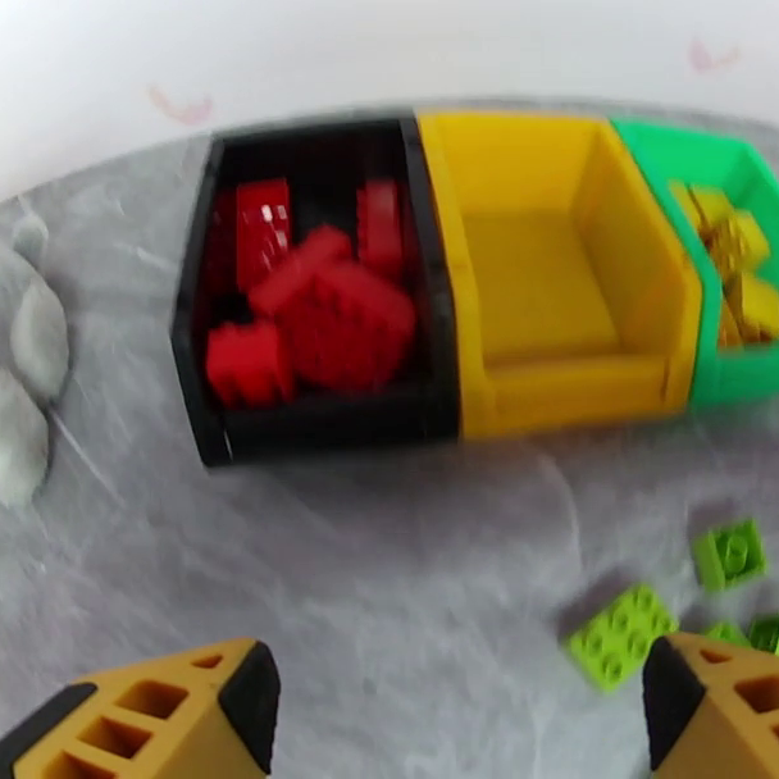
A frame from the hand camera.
Quick question: the red lego at (x=249, y=372) or the yellow bin at (x=577, y=285), which is closer to the gripper's fingertips?
red lego
the spot where the yellow bin at (x=577, y=285) is: what camera-relative move (left/right, up/down, forward/back) gets the black bin at (x=324, y=160) there? Report lengths in inches. Positive means right and up and forward.
(6, -3, 2)
